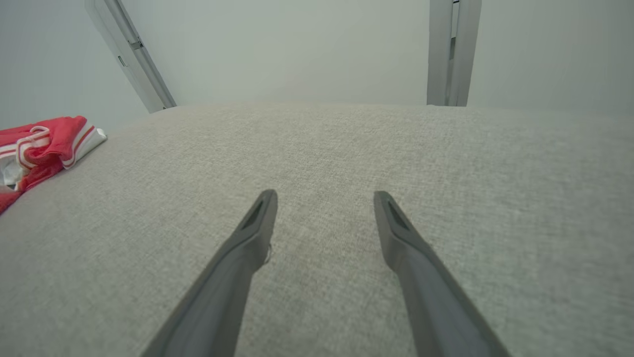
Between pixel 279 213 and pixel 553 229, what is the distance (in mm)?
117

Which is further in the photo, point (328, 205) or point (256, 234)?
point (328, 205)

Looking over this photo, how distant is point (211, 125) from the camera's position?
28.8 cm

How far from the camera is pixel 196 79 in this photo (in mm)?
798

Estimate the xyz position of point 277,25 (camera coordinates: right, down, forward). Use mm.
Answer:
(-86, -341, 549)

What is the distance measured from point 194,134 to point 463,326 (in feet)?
0.94

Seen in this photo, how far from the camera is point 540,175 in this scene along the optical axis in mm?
113

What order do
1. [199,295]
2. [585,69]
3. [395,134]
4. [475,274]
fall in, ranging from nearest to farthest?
[199,295] → [475,274] → [395,134] → [585,69]

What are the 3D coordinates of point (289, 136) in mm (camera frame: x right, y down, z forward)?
(-22, -34, 212)

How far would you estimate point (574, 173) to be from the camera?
4.29 inches

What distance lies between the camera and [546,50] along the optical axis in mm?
359

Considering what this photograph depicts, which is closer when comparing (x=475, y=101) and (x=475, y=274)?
(x=475, y=274)

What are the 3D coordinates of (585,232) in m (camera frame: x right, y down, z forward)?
(0.101, 0.021, 0.086)

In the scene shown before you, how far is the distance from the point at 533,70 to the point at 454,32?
0.14 m

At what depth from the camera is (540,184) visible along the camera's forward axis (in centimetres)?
10.9

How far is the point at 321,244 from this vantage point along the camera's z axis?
10.5 cm

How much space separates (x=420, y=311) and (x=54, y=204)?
0.31 metres

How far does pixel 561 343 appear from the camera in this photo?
0.06 m

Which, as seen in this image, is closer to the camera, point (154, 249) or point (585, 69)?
point (154, 249)

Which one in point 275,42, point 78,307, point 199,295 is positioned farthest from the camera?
point 275,42

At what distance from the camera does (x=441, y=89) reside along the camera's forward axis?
1.559 feet

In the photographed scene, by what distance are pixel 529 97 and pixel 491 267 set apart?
0.47m
